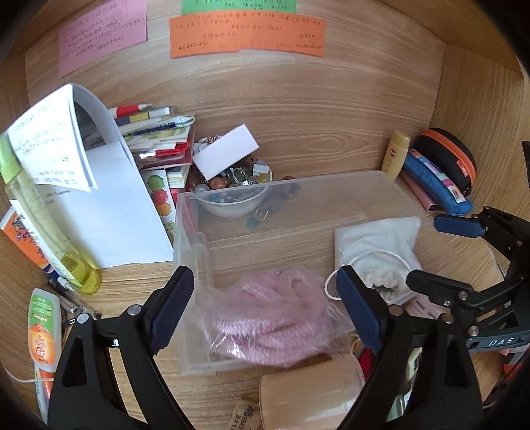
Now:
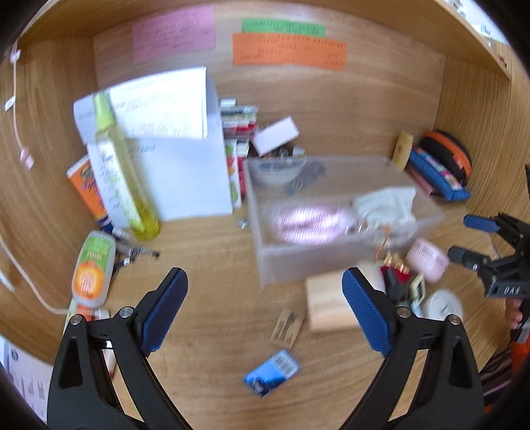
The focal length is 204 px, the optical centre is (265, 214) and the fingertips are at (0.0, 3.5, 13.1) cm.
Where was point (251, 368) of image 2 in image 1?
out of view
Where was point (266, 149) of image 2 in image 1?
[214, 172]
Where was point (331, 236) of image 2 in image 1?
[288, 352]
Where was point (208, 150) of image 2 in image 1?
[126, 190]
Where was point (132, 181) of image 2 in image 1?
[55, 232]
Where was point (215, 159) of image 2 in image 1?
[138, 201]
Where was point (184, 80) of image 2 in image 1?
[53, 110]
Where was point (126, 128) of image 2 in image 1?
[31, 174]
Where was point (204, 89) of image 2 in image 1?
[76, 122]
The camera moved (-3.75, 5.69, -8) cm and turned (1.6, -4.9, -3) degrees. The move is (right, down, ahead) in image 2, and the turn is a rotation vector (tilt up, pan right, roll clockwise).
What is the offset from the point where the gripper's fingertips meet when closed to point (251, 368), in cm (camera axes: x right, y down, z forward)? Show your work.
In image 1: out of view, so can't triangulate
Depth by eye ~ 15.2 cm
Right of the camera ~ -1.3 cm
Down from the camera ~ 14.6 cm
From the fingertips = (right, down, depth) - fingertips = (-1.3, 14.6, 15.2) - (0.0, 3.5, 13.1) = (-1.3, 11.1, 2.1) cm
Between the fingers? no
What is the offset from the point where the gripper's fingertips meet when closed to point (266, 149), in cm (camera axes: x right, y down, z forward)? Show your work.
In image 1: (214, 172)
Lens distortion: small
Corrected for the turn = (214, 172) rotated by (-1.6, 4.9, 3) degrees = (234, 176)
Disparity in x = 234 - 266 = -32 px
Pixels from centre = 234 - 265 = -31 px
Depth = (focal length * move right - pixels from centre * move ahead) / disparity = (204 * (-3.75) - (-31) * (-8)) / (-32) = (-765 - 248) / (-32) = -1013 / (-32) = 31.7 cm
Right of the camera ~ 0.1 cm
Down from the camera ~ -10.5 cm
From the fingertips = (right, down, depth) - fingertips = (0.1, -10.5, 31.7) - (0.0, 3.5, 13.1) = (0.1, -14.0, 18.6) cm
Between the fingers? no
